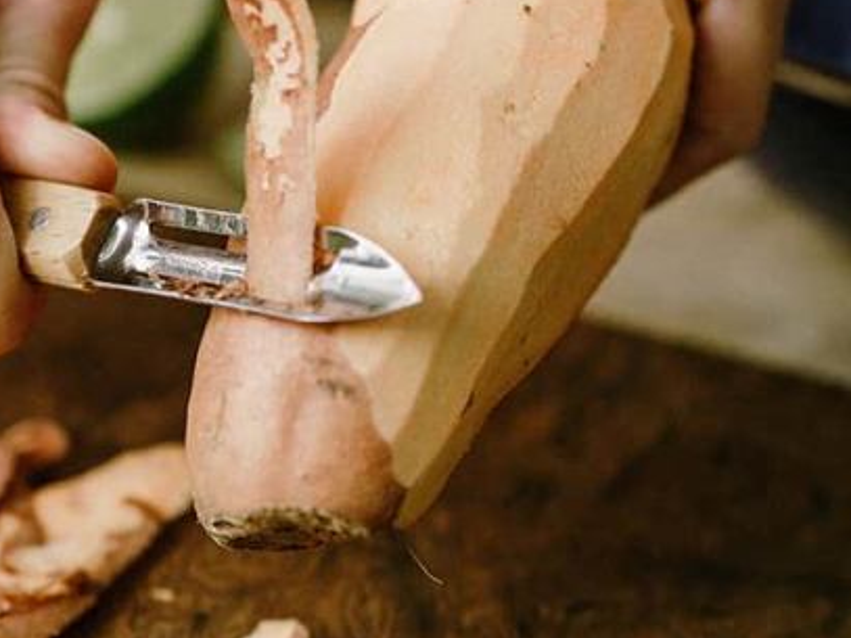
What would you say the width of the vegetable peeler is? ~0.016 m
When you look at this picture and think about how far things are from the camera, which would you say is nearer, the green lime slice at pixel (x=147, y=42) or the vegetable peeler? The vegetable peeler
what depth is the peeled sweet potato at ~0.554 m
